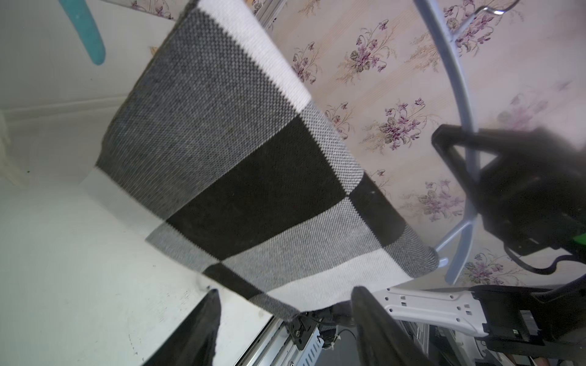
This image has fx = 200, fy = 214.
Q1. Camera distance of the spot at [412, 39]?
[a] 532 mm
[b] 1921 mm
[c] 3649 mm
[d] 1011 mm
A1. a

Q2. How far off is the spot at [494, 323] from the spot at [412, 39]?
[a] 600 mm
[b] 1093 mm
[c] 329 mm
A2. a

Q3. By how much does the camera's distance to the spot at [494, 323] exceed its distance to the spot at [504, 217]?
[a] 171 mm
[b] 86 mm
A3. a

